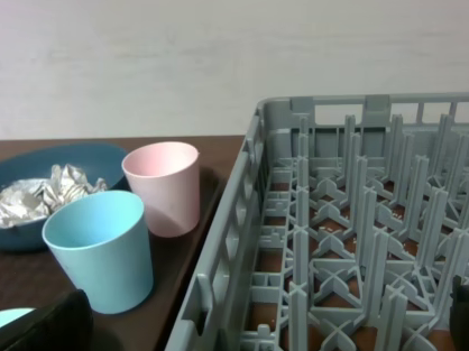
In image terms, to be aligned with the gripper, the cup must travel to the right.
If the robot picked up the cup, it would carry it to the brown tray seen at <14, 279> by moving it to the left in the frame.
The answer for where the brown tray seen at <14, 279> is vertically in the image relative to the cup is down.
